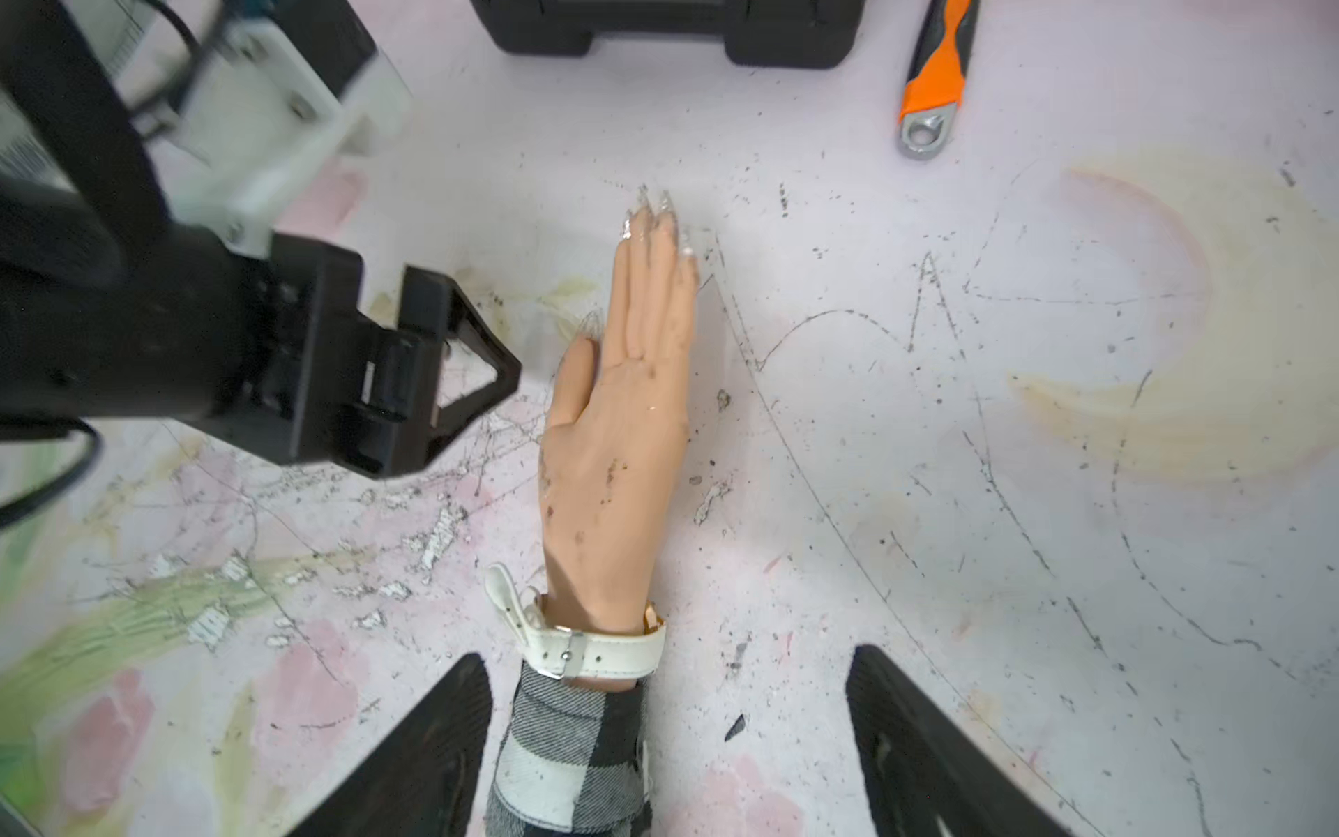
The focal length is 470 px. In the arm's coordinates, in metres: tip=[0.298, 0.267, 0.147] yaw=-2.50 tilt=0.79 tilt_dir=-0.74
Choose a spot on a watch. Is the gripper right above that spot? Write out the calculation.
Watch: at (579, 646)
Going straight down, the gripper lands at: (716, 619)
Gap right in the image: about -0.048 m
Gap up in the image: about -0.006 m
Image right, in the arm's axes = (cos(yaw), sin(yaw)) = (cos(-2.50), sin(-2.50)) = (-0.801, -0.598)
Image up, in the arm's axes = (-sin(yaw), cos(yaw)) = (0.598, -0.801)
Move = gap right * image right + gap up * image up = -0.048 * (-0.801, -0.598) + (-0.006) * (0.598, -0.801) = (0.035, 0.034) m
Target = tip + move = (0.298, 0.267) + (0.035, 0.034) = (0.333, 0.301) m
Distance to move = sqrt(0.035^2 + 0.034^2) = 0.049 m
Lined up (within 0.02 m)? 0.049 >= 0.02, so no
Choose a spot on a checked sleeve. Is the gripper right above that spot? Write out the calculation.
Checked sleeve: at (572, 754)
Going straight down, the gripper lands at: (716, 619)
Gap right in the image: about -0.050 m
Gap up in the image: about -0.040 m
Image right, in the arm's axes = (cos(yaw), sin(yaw)) = (cos(-2.50), sin(-2.50)) = (-0.801, -0.598)
Image up, in the arm's axes = (-sin(yaw), cos(yaw)) = (0.598, -0.801)
Move = gap right * image right + gap up * image up = -0.050 * (-0.801, -0.598) + (-0.040) * (0.598, -0.801) = (0.016, 0.062) m
Target = tip + move = (0.298, 0.267) + (0.016, 0.062) = (0.314, 0.329) m
Distance to move = sqrt(0.016^2 + 0.062^2) = 0.064 m
Lined up (within 0.02 m)? 0.064 >= 0.02, so no
